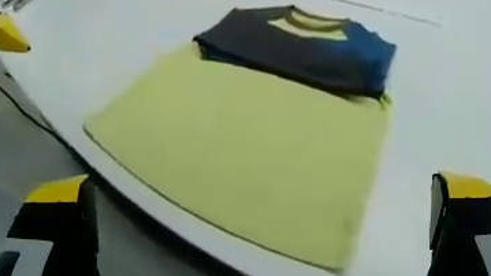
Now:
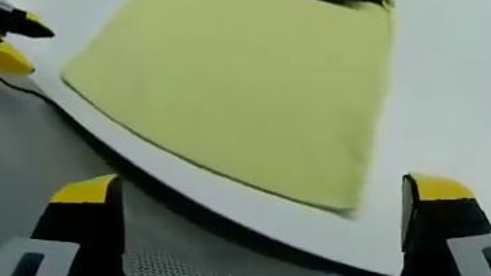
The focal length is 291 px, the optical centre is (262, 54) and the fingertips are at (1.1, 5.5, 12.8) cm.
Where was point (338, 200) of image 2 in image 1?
[331, 261]
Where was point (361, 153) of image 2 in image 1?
[353, 226]
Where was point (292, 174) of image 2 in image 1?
[291, 236]
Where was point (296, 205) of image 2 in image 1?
[294, 262]
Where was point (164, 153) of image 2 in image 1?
[181, 211]
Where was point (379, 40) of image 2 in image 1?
[375, 134]
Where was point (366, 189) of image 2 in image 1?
[355, 254]
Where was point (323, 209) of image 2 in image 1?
[318, 267]
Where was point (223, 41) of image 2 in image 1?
[239, 121]
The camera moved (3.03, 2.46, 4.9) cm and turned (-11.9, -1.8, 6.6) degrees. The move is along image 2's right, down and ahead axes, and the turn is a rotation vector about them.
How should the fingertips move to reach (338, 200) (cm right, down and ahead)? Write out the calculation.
Match in image 1: (331, 261)
Lens distortion: too large to triangulate
Estimated depth: about 18.6 cm
Right of the camera: about 5.5 cm
Down from the camera: about 10.6 cm
Offset = (right, down, depth) - fingertips = (5.5, 10.6, 18.6) - (1.1, 5.5, 12.8) = (4.4, 5.1, 5.8) cm
Between the fingers? no
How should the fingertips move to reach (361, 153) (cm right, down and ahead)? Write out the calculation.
Match in image 1: (353, 226)
Lens distortion: too large to triangulate
Estimated depth: about 20.7 cm
Right of the camera: about 7.7 cm
Down from the camera: about 7.8 cm
Offset = (right, down, depth) - fingertips = (7.7, 7.8, 20.7) - (1.1, 5.5, 12.8) = (6.6, 2.3, 7.9) cm
Between the fingers? no
